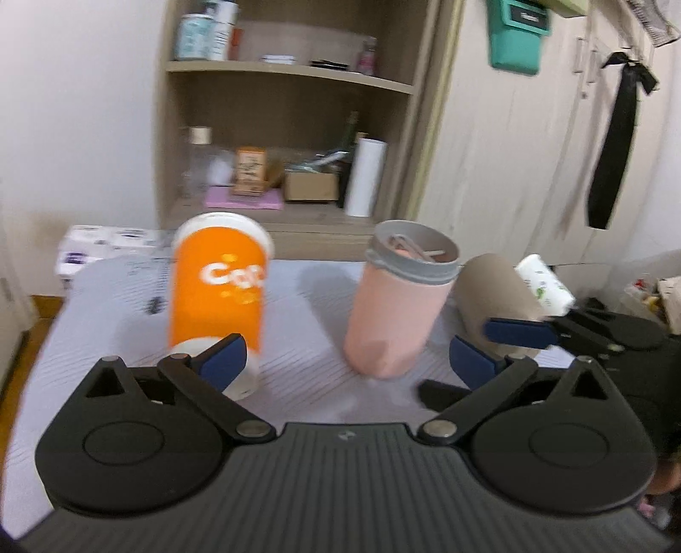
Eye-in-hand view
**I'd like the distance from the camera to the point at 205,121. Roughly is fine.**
Approximately 0.68 meters

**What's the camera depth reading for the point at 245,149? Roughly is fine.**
Approximately 0.70 meters

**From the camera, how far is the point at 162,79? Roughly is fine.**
Approximately 0.41 meters

